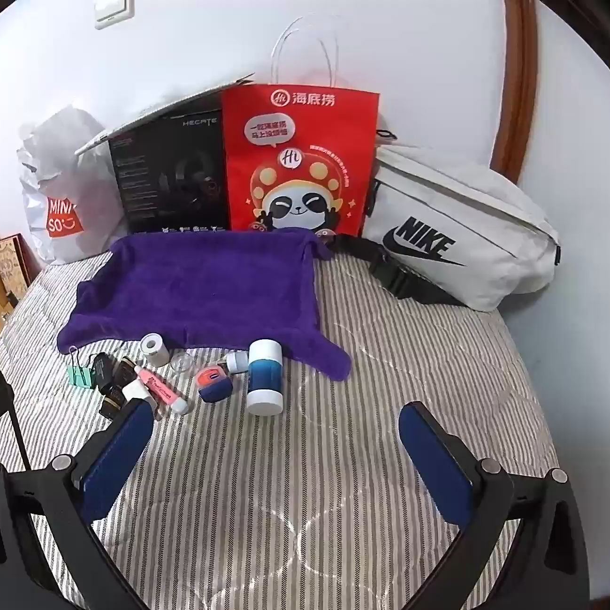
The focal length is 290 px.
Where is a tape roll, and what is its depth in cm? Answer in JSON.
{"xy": [154, 350], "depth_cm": 30.6}
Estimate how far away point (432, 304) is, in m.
0.401
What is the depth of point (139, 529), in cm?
19.5
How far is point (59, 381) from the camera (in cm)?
30.3
